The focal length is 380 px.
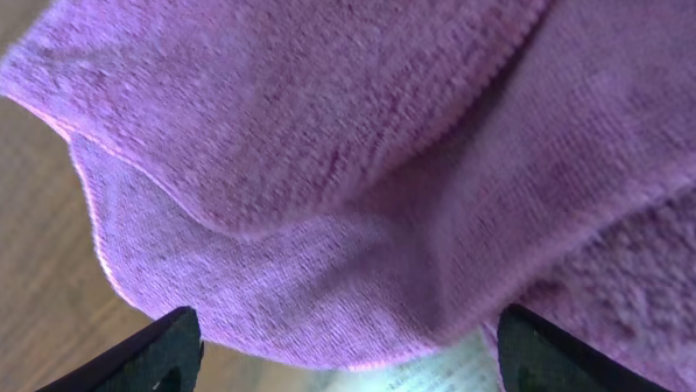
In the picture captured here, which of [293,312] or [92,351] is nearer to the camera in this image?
[293,312]

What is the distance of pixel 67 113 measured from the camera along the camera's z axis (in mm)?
119

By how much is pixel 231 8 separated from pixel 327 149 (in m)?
0.057

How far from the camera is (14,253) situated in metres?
0.157

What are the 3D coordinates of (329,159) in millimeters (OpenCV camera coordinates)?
(-5, -10, 107)

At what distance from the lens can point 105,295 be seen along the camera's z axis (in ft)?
0.492

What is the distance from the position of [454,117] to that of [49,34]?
5.11 inches

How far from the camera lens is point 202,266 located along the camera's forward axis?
12.3 cm

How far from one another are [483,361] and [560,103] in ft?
0.287

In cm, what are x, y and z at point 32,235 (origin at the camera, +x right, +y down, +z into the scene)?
(-13.2, 1.6, 15.5)

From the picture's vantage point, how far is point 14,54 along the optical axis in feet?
0.396

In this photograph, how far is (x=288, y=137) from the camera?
110mm

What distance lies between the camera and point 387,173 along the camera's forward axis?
107 mm

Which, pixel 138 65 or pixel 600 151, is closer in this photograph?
pixel 600 151

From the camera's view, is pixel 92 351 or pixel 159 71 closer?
pixel 159 71

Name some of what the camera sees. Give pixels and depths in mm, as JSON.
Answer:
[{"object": "small white label", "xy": [442, 379], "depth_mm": 126}, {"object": "cloth", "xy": [323, 163], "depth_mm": 107}]

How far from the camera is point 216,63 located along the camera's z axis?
119 mm

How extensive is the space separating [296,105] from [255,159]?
0.020m
